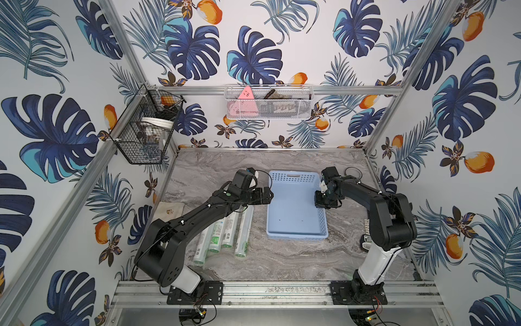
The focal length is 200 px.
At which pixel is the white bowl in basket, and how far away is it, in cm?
(163, 122), 81.4 cm
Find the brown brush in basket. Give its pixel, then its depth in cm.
(272, 94), 92.3 cm
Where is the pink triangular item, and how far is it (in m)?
(247, 93), 0.900 m
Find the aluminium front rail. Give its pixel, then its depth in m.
(402, 295), 0.769 m
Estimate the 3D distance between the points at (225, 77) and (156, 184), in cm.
65.4
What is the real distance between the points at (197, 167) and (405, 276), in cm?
108.9
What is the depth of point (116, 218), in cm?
77.1
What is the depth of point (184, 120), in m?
1.116
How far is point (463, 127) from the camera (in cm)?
67.4
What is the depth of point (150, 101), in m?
0.946
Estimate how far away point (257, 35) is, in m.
0.793
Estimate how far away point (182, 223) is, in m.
0.486
